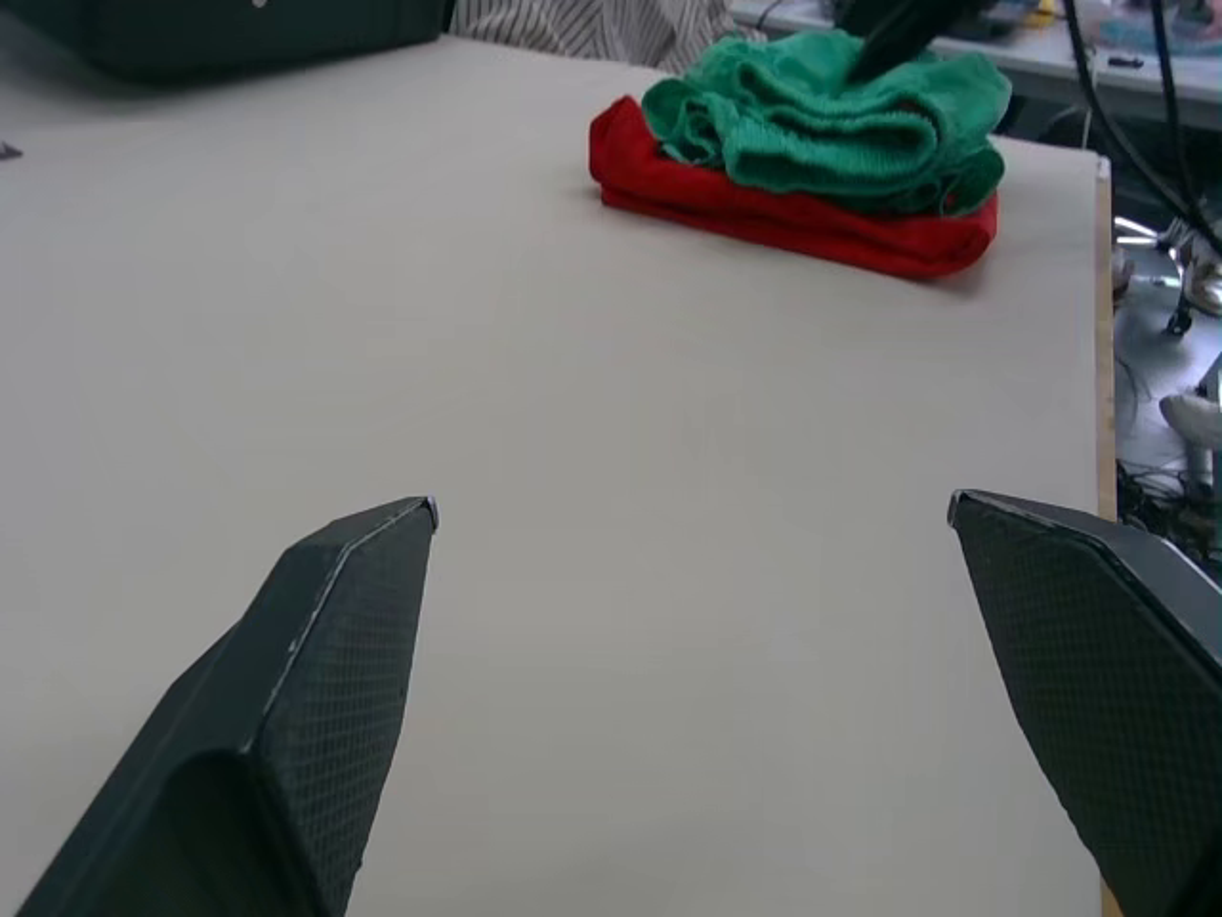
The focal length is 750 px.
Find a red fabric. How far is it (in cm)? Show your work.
Pixel: (642, 182)
Edge pixels: (590, 144), (986, 250)
Size in pixels = √((986 - 590)² + (250 - 144)²) = 410 px
True size ≈ 22.2 cm
Distance from the camera = focal length × true size / size in pixels = 750 × 22.2 / 410 = 40.6 cm
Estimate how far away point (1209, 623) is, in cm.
6.2
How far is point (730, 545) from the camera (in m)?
0.213
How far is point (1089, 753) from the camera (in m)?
0.072
